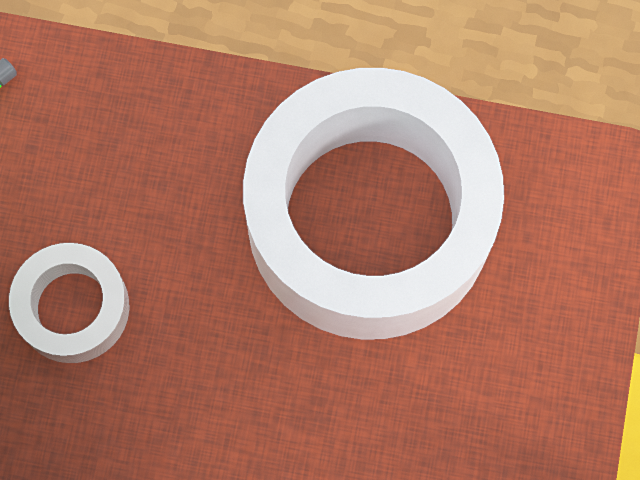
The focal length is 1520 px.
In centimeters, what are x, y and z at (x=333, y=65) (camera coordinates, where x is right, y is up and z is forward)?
(1.4, 17.6, 153.1)

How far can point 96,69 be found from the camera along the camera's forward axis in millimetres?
716

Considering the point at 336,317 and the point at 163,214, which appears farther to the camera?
the point at 163,214

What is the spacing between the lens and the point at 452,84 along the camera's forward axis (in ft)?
5.008

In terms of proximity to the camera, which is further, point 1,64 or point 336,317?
point 1,64

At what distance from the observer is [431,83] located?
26.12 inches

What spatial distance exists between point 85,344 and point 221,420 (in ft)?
0.226

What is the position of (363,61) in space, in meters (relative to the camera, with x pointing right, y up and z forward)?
(0.044, 0.180, 1.533)

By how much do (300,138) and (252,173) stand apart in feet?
0.085

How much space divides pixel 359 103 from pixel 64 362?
175 mm

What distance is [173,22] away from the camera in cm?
154.2

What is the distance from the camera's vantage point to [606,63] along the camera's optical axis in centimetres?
153.3

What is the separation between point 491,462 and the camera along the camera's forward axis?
26.35 inches

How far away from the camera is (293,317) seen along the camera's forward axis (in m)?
0.686

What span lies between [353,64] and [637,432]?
2.965 feet

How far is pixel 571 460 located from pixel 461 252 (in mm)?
108

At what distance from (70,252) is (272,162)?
10.0cm

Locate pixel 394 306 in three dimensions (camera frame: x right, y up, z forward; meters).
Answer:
(0.031, -0.028, 0.638)

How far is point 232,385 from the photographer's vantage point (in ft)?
2.223

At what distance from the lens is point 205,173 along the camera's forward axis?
0.703 m
